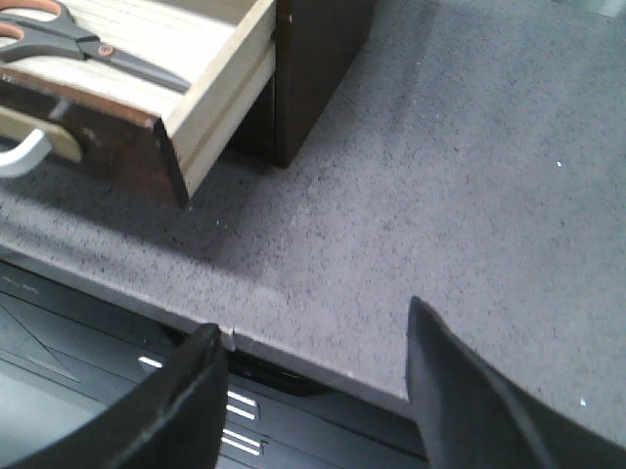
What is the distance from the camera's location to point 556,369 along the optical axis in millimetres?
373

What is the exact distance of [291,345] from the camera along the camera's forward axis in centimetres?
36.8

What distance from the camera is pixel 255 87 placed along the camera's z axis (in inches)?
13.82

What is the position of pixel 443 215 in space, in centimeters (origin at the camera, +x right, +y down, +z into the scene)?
(12.5, -0.7, 45.2)

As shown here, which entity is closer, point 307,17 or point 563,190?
point 307,17

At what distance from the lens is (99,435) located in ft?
0.23

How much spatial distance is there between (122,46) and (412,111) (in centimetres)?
30.2

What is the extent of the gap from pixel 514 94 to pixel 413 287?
11.73 inches

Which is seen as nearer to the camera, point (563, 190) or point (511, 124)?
point (563, 190)

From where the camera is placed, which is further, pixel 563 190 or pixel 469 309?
pixel 563 190

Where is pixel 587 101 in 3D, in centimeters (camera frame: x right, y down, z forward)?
(32.2, -14.2, 56.5)

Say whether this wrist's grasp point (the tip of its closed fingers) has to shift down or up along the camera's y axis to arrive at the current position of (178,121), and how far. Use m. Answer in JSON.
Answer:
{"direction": "up", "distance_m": 0.087}

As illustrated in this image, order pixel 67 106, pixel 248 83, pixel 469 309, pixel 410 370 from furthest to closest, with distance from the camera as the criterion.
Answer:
pixel 469 309, pixel 248 83, pixel 67 106, pixel 410 370

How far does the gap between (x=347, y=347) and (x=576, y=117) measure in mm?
387

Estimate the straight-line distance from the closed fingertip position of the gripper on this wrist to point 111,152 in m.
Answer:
0.21

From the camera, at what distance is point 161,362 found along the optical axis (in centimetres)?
59.2

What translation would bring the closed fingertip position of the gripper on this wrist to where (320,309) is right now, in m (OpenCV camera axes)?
(0.005, 0.037, 0.271)

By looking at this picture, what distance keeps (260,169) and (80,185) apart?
0.540 ft

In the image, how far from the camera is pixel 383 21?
0.63m

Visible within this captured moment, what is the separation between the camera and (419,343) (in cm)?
10.4

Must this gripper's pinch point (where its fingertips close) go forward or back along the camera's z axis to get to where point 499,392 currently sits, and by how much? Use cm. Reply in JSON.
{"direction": "back", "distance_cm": 3.8}

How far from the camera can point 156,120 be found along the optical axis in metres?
0.24

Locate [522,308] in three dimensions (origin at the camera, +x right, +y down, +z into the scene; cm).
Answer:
(17.6, 7.1, 40.2)

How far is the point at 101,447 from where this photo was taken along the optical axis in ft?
0.22

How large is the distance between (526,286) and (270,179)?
0.814 feet

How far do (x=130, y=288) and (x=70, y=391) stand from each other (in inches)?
33.69

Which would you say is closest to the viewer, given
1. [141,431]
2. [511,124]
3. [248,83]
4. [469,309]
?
[141,431]
